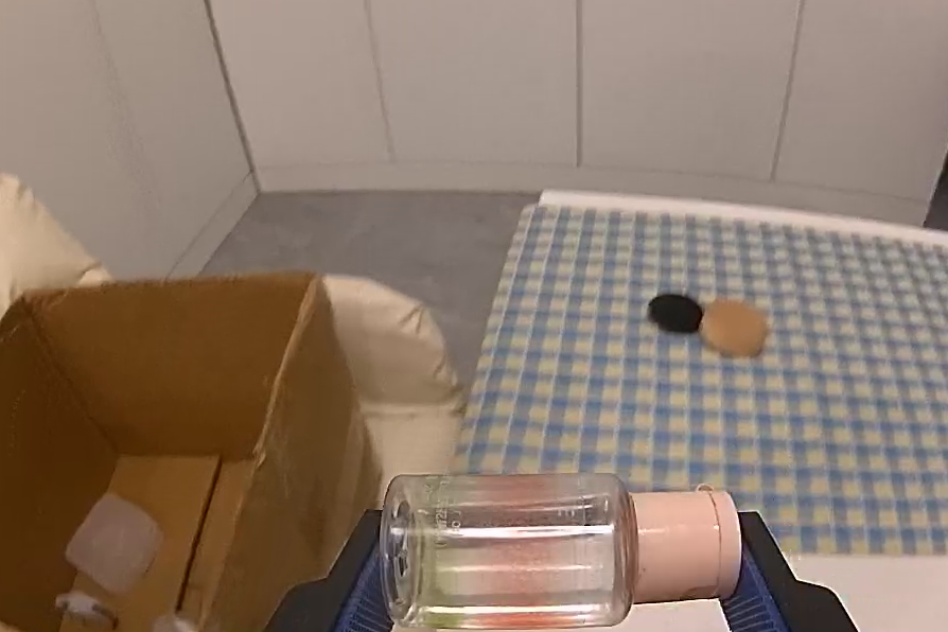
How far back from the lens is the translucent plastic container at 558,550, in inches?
Around 3.9 inches

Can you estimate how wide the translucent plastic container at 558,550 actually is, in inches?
Around 1.0 inches

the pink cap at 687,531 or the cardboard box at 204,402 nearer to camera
The pink cap

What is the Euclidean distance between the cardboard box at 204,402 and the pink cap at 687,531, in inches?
Around 19.8 inches

